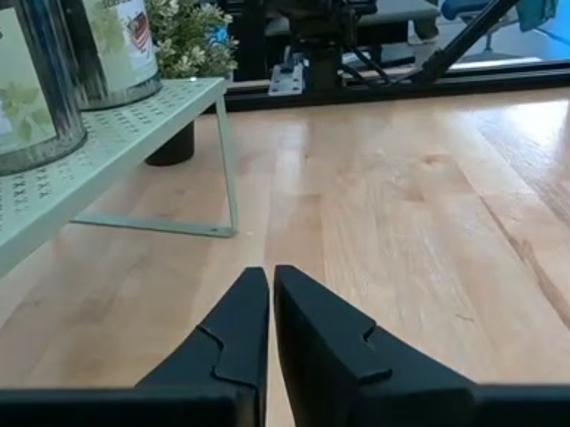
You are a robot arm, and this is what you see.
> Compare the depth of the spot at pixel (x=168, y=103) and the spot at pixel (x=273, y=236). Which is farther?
The spot at pixel (x=273, y=236) is more distant.
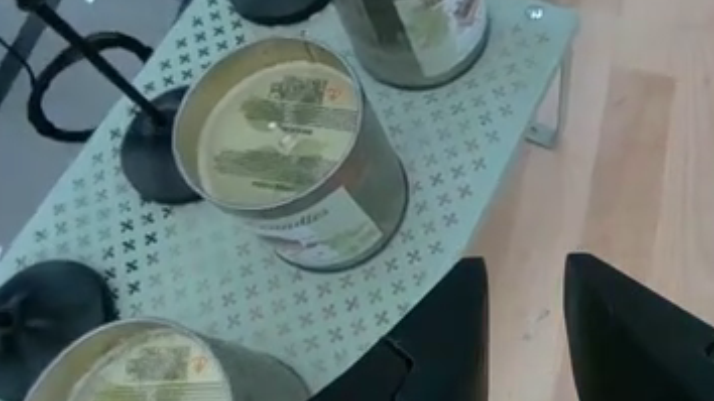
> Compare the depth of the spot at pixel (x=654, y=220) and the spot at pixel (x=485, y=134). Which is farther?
The spot at pixel (x=654, y=220) is more distant.
